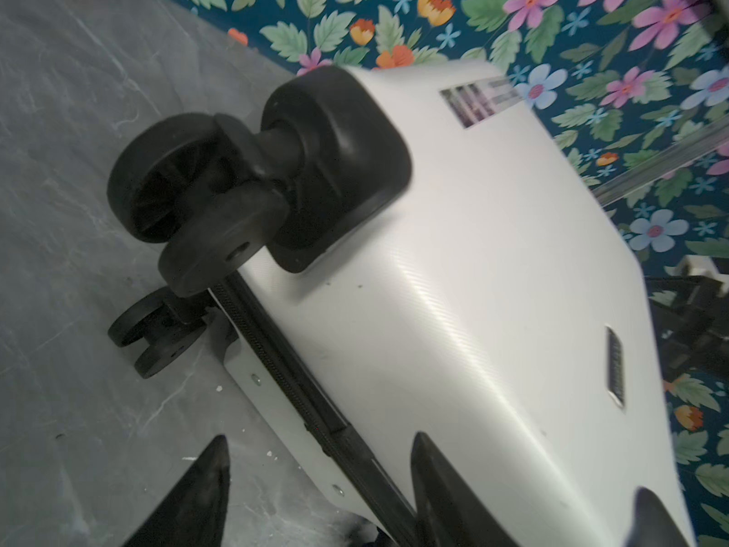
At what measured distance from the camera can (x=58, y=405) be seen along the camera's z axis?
0.189 m

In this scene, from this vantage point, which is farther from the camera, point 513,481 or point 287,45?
point 287,45

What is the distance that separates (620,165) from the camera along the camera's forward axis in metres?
0.771

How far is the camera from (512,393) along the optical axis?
125 mm

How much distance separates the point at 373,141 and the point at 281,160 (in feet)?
0.130

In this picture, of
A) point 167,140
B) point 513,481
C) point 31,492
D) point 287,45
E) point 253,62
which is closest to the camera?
point 167,140

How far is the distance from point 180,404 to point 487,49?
2.189 feet

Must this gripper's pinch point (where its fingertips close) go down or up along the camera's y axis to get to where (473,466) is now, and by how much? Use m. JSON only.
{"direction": "down", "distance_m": 0.023}

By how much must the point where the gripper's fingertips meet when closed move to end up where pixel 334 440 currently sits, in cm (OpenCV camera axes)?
(-0.4, 3.2, 7.0)

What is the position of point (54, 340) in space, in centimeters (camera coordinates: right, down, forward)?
(-23.3, 4.7, 20.1)

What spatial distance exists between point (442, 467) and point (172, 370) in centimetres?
24.4

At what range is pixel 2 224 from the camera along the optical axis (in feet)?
0.679

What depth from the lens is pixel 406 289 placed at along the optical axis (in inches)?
4.70

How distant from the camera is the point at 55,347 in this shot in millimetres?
200

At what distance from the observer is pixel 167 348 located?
0.207 meters

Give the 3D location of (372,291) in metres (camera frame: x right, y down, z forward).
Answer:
(0.002, 0.007, 0.123)

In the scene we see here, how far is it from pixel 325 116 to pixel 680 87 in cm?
80.1

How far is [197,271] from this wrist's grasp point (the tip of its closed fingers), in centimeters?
7.0

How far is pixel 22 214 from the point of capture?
0.217 meters

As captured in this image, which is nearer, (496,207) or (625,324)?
(496,207)

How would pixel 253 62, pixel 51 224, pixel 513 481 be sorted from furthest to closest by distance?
pixel 253 62 > pixel 51 224 > pixel 513 481

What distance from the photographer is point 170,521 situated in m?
0.057

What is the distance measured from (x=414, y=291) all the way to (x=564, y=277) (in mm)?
128

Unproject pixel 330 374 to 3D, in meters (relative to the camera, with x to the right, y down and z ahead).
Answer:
(-0.018, 0.046, 0.149)

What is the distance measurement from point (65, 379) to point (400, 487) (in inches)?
9.49

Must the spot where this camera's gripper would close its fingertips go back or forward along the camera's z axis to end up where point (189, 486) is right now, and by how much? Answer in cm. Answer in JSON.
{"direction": "back", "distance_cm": 2.6}

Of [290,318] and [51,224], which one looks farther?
[51,224]
